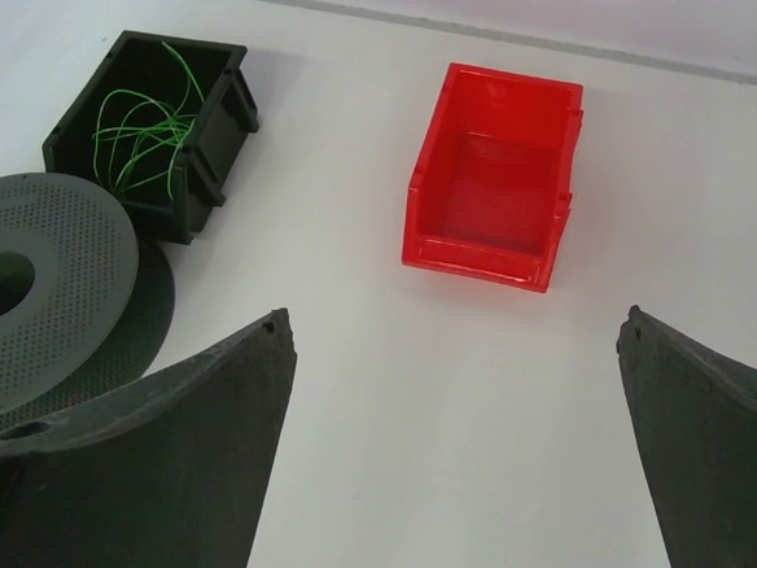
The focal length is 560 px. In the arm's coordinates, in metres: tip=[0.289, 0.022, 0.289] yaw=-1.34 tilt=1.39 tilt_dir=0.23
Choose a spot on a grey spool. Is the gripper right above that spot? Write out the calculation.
Grey spool: at (21, 244)
Spot straight below the gripper: (460, 470)
Gap right in the picture ≈ -0.327 m
Gap up in the picture ≈ 0.149 m
Picture right, in the arm's axes = (cos(yaw), sin(yaw)) = (cos(-1.34), sin(-1.34)) = (0.229, -0.973)
Picture up, in the arm's axes = (-sin(yaw), cos(yaw)) = (0.973, 0.229)
Move = gap right × picture right + gap up × picture up = -0.327 × (0.229, -0.973) + 0.149 × (0.973, 0.229) = (0.070, 0.352) m
Goal = tip + move = (0.289, 0.022) + (0.070, 0.352) = (0.359, 0.374) m
Distance to move = √(0.070² + 0.352²) = 0.359 m
Lined up (within 0.02 m)? 0.359 ≥ 0.02, so no
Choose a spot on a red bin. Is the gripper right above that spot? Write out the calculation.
Red bin: at (488, 205)
Spot straight below the gripper: (460, 470)
Gap right in the picture ≈ 0.025 m
Gap up in the picture ≈ 0.227 m
Picture right, in the arm's axes = (cos(yaw), sin(yaw)) = (cos(-1.34), sin(-1.34)) = (0.229, -0.973)
Picture up, in the arm's axes = (-sin(yaw), cos(yaw)) = (0.973, 0.229)
Move = gap right × picture right + gap up × picture up = 0.025 × (0.229, -0.973) + 0.227 × (0.973, 0.229) = (0.227, 0.028) m
Goal = tip + move = (0.289, 0.022) + (0.227, 0.028) = (0.516, 0.050) m
Distance to move = √(0.227² + 0.028²) = 0.229 m
Lined up (within 0.02 m)? 0.229 ≥ 0.02, so no
